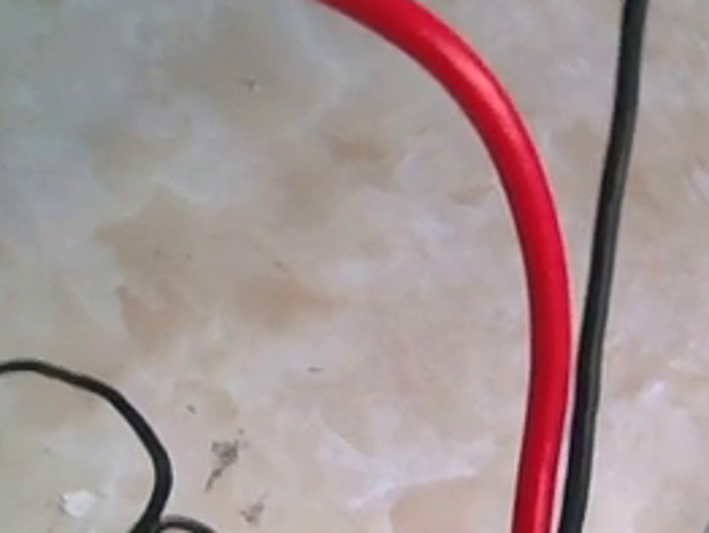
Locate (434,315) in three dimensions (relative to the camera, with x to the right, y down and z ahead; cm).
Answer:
(2.6, 1.6, 33.7)

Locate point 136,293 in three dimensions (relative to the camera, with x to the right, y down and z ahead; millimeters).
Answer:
(-56, 8, 292)

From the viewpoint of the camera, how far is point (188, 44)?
0.346m

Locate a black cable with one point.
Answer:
(599,266)

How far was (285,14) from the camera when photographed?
1.224 ft

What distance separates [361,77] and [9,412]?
175 mm

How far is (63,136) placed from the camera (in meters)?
0.306

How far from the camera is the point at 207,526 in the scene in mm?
266

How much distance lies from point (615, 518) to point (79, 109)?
20.1 centimetres

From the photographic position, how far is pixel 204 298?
0.985 ft

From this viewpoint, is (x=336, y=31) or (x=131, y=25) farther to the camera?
(x=336, y=31)

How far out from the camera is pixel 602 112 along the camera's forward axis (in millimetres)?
436

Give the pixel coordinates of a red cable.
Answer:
(461, 74)

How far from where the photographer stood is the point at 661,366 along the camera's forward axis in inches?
14.82

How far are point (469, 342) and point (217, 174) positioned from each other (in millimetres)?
92

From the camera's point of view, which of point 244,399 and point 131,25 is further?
point 131,25

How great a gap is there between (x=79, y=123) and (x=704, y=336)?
0.236 metres

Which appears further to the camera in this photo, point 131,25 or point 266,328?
point 131,25

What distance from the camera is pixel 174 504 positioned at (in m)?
0.265
